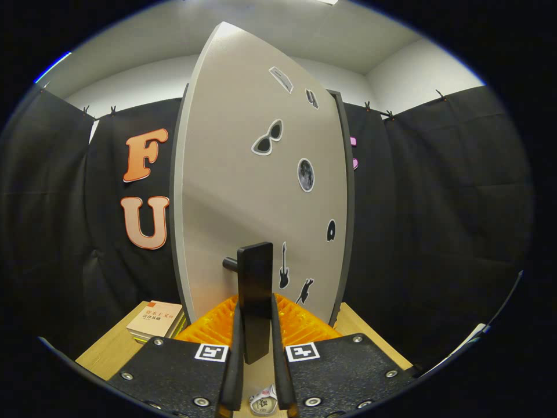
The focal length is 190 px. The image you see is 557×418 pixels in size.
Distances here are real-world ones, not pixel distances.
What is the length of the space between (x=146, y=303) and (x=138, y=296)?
144 mm

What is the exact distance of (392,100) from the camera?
1.336 m

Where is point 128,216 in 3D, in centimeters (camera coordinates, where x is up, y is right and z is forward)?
(-3.8, -78.2, 77.2)

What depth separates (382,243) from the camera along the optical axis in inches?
38.88

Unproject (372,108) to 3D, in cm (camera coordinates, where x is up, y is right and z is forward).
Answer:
(83.6, 70.2, 106.8)

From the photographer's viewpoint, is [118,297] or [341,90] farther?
[341,90]

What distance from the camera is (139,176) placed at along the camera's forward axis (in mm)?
777

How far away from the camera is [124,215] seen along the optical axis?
76.9cm

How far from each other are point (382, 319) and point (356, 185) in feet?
3.355

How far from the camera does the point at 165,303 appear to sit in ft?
2.074

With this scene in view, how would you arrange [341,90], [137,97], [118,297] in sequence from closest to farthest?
1. [118,297]
2. [137,97]
3. [341,90]

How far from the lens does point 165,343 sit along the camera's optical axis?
5.1 centimetres

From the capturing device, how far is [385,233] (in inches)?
39.12

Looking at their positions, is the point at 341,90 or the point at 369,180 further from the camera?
the point at 341,90

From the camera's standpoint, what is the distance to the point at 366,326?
1.973ft

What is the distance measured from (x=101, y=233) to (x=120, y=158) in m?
0.509

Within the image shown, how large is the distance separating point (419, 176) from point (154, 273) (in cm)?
163.6

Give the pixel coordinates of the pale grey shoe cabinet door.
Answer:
(237, 191)
